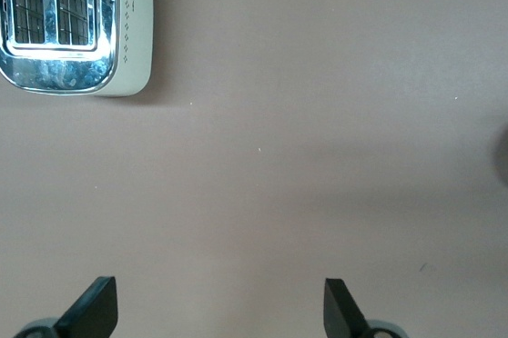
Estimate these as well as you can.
Q: In the gripper's frame, what is the left/right and up/down move toward the toaster? (Unit: centimeters)
A: left 19.7 and up 23.3
Q: How much further along its pointing direction must the tool tip go to reach the level of the toaster? (Unit: centimeters) Number only.
A: 27.8
